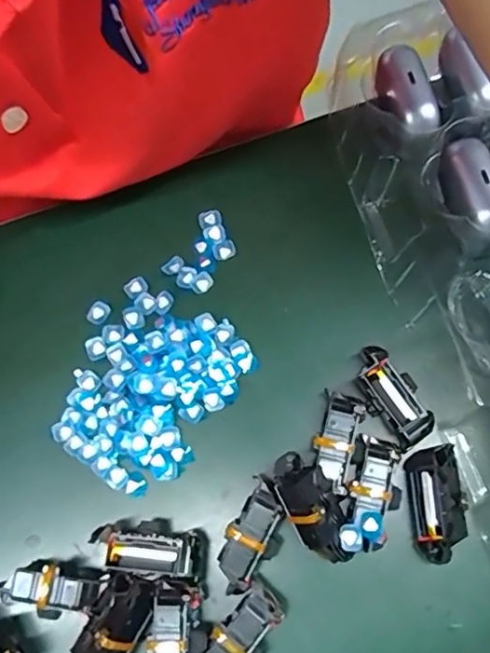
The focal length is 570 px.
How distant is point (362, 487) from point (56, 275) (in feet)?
0.702

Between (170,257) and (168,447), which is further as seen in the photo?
(170,257)

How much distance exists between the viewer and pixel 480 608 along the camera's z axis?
0.261 metres

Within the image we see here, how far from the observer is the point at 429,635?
26.3cm

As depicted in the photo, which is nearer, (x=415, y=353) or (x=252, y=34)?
(x=252, y=34)

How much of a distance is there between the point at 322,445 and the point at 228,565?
7.3 cm

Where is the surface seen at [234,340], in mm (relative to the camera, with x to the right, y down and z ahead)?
(-5, 8, 313)

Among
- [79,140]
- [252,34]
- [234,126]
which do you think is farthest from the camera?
[234,126]

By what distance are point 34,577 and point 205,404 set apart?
11.6 centimetres

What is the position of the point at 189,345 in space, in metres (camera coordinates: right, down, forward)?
(-0.029, 0.011, 0.312)

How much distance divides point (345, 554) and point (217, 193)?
0.213 meters

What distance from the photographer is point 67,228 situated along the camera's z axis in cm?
35.4

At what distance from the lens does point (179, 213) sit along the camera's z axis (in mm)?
340

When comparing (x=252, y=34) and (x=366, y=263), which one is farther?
(x=366, y=263)

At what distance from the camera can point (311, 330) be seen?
1.032 ft

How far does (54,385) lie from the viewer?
329 millimetres

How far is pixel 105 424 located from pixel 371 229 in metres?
0.183

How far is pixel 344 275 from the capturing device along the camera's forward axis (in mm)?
322

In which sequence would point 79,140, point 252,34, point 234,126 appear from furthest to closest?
point 234,126, point 79,140, point 252,34

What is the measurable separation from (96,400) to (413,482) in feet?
0.565

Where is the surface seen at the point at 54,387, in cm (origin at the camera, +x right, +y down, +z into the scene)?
(-10.6, 3.5, 32.8)

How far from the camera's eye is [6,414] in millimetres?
328

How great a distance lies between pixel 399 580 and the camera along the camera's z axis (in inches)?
10.82
